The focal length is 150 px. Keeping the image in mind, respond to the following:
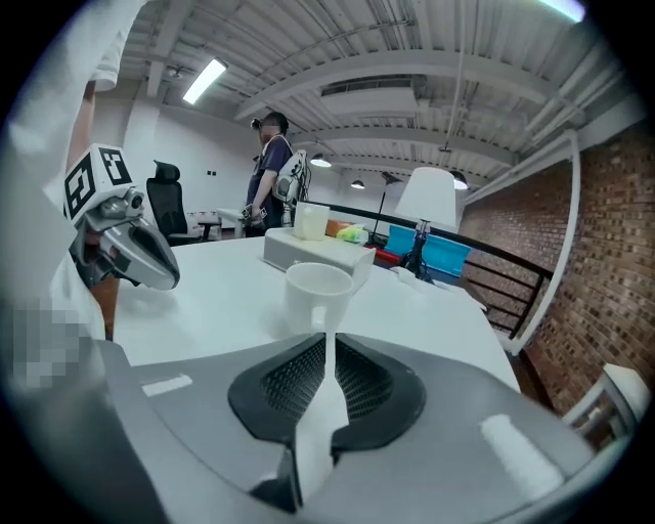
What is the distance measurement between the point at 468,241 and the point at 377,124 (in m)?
3.193

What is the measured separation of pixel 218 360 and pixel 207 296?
0.417 feet

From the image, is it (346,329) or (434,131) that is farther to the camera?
(434,131)

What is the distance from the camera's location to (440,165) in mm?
3561

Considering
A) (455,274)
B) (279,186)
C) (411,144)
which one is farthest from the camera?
(411,144)

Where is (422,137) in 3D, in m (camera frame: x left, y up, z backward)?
(-1.906, 2.466, -2.402)

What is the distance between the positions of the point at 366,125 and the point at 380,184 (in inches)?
88.65

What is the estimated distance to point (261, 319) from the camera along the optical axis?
0.646 feet

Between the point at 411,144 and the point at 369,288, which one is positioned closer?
the point at 369,288

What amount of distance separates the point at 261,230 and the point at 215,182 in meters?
3.157

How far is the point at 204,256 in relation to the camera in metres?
0.338

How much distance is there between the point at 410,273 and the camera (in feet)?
1.331

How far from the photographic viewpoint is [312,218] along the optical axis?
1.170ft

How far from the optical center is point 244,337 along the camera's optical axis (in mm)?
163

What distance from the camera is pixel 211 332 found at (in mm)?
154

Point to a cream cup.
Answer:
(309, 220)

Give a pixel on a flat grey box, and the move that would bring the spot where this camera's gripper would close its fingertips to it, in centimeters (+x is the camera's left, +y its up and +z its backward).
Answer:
(325,253), offset (-0.2, 6.3, -19.0)

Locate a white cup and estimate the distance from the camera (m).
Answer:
(318,296), 0.142 m

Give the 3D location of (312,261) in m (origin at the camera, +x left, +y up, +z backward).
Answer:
(0.031, -0.006, -0.299)

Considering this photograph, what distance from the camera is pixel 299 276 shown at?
192 mm
